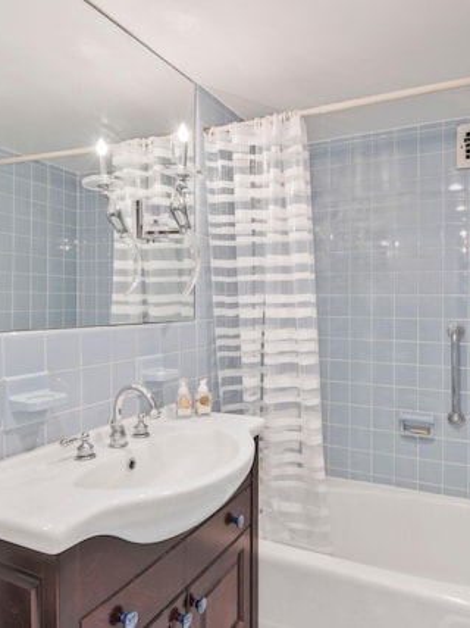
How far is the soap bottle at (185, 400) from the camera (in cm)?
165.1
